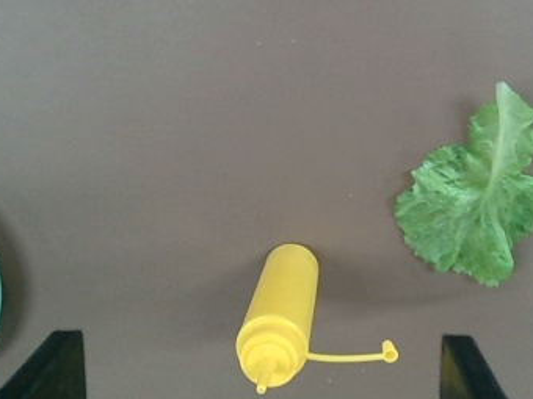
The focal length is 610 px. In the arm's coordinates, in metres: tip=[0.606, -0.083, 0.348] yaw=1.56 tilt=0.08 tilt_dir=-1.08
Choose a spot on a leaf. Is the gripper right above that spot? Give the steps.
Leaf: pixel (469, 204)
Going straight down, the gripper lands at: (321, 134)
Error right in the picture: about 0.122 m
Error up in the picture: about -0.056 m
Picture right, in the arm's axes = (cos(yaw), sin(yaw)) = (cos(1.56), sin(1.56)) = (0.011, 1.000)
Picture up, in the arm's axes = (-sin(yaw), cos(yaw)) = (-1.000, 0.011)
Move = error right * picture right + error up * picture up = 0.122 * (0.011, 1.000) + (-0.056) * (-1.000, 0.011) = (0.057, 0.121) m
New position = tip + move = (0.606, -0.083) + (0.057, 0.121) = (0.663, 0.038) m
Length of the move = sqrt(0.057^2 + 0.121^2) = 0.134 m
Lined up (within 0.02 m)? 0.134 >= 0.02, so no
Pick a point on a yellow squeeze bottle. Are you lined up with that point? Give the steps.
Yellow squeeze bottle: pixel (275, 337)
Going straight down, the gripper lands at: (321, 134)
Error right in the picture: about -0.025 m
Error up in the picture: about -0.106 m
Picture right, in the arm's axes = (cos(yaw), sin(yaw)) = (cos(1.56), sin(1.56)) = (0.011, 1.000)
Picture up, in the arm's axes = (-sin(yaw), cos(yaw)) = (-1.000, 0.011)
Move = error right * picture right + error up * picture up = -0.025 * (0.011, 1.000) + (-0.106) * (-1.000, 0.011) = (0.106, -0.026) m
New position = tip + move = (0.606, -0.083) + (0.106, -0.026) = (0.712, -0.109) m
Length of the move = sqrt(0.106^2 + (-0.026)^2) = 0.109 m
Lined up (within 0.02 m)? 0.109 >= 0.02, so no
